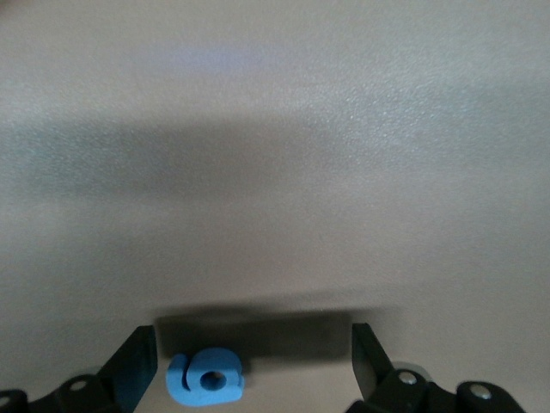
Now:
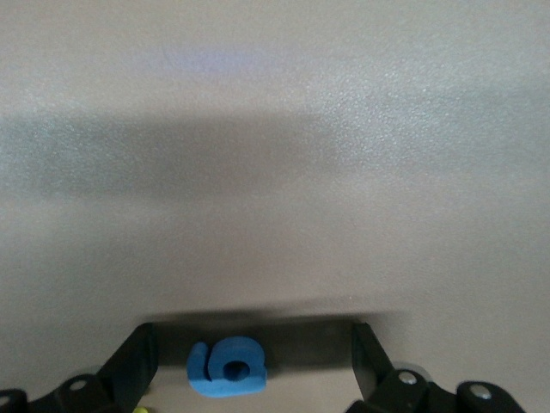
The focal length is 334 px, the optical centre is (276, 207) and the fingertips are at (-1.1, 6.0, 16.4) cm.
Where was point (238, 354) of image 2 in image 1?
[215, 365]
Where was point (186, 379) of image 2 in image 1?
[166, 388]
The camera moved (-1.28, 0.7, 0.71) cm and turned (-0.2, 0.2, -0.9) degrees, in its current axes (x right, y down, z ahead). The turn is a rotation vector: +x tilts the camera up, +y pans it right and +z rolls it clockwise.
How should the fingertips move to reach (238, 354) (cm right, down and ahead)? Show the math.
In image 1: (215, 365)
Lens distortion: small
With the camera's turn undone = (215, 365) rotated by (0.2, -0.2, 0.9) degrees = (211, 363)
Shift in x = 211 - 238 = -27 px
Pixels from centre = 211 - 276 = -65 px
Depth = (focal length × move right - pixels from centre × move ahead) / shift = (334 × (-1.28) - (-65) × 0.71) / (-27) = (-427.52 - (-46.15)) / (-27) = -381.37 / (-27) = 14.1 cm
Right of the camera = (x - centre x) × depth / focal length = (238 - 276) × 14.1 / 334 = -1.6 cm
Down from the camera = (y - centre y) × depth / focal length = (354 - 207) × 14.1 / 334 = 6.2 cm
From the fingertips = (right, down, depth) - fingertips = (-1.6, 6.2, 14.1) - (-1.1, 6.0, 16.4) = (-0.5, 0.2, -2.3) cm
Would the fingertips close on that exact spot? yes
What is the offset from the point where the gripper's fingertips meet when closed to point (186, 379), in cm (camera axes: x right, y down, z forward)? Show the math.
In image 1: (166, 388)
Lens distortion: small
With the camera's turn undone = (166, 388) rotated by (0.2, -0.2, 0.9) degrees = (162, 385)
Shift in x = 162 - 186 = -24 px
Pixels from centre = 162 - 276 = -114 px
Depth = (focal length × move right - pixels from centre × move ahead) / shift = (334 × (-1.28) - (-114) × 0.71) / (-24) = (-427.52 - (-80.94)) / (-24) = -346.58 / (-24) = 14.4 cm
Right of the camera = (x - centre x) × depth / focal length = (186 - 276) × 14.4 / 334 = -3.9 cm
Down from the camera = (y - centre y) × depth / focal length = (379 - 207) × 14.4 / 334 = 7.4 cm
From the fingertips = (right, down, depth) - fingertips = (-3.9, 7.4, 14.4) - (-1.1, 6.0, 16.4) = (-2.8, 1.4, -2.0) cm
Would the fingertips close on that exact spot? maybe
